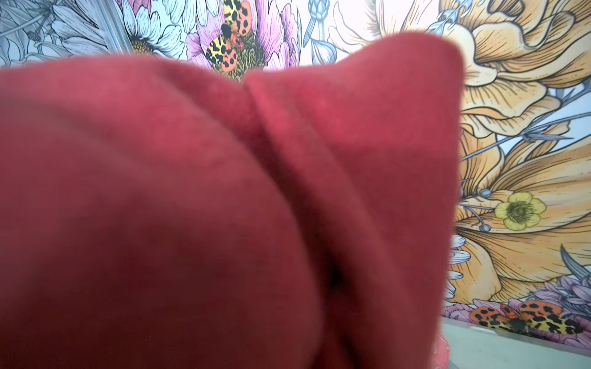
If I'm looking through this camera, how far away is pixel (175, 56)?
Approximately 54.3 centimetres.
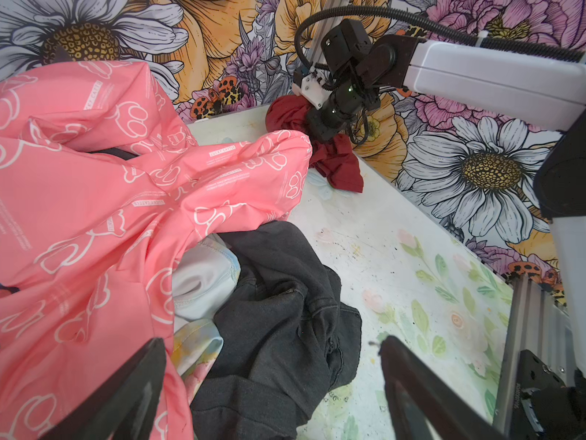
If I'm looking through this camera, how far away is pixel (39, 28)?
Approximately 28.5 centimetres.
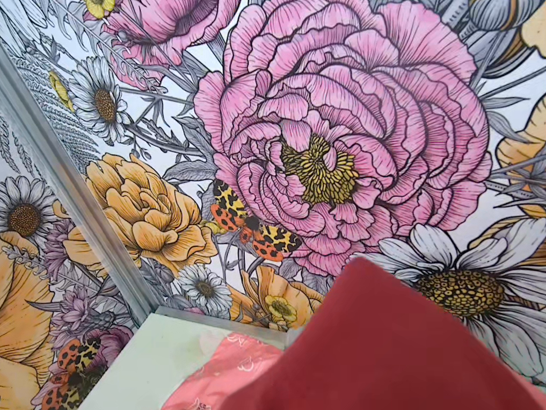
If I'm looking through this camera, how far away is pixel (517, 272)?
Approximately 41.0 centimetres.
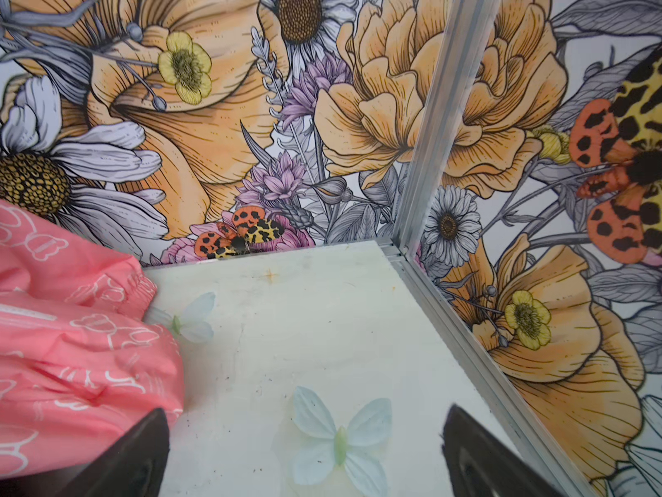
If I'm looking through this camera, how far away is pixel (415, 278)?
Approximately 48.5 centimetres.
